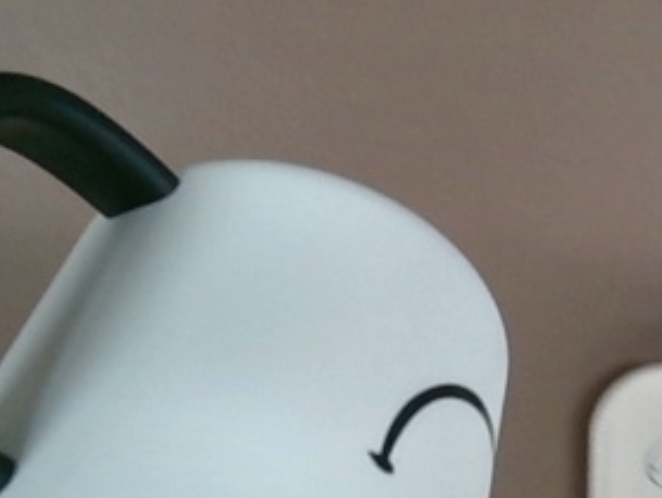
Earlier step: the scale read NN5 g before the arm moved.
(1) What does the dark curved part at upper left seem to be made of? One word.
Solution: Plastic
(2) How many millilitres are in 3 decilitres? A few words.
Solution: 300 millilitres
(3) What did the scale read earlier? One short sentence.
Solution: The scale read NN5 g.
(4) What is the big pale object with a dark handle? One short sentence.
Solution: It looks like a mug.
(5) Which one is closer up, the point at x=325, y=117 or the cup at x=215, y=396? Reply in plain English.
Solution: The cup at x=215, y=396 sits closer.
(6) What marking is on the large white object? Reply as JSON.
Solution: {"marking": "curved line", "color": "black"}
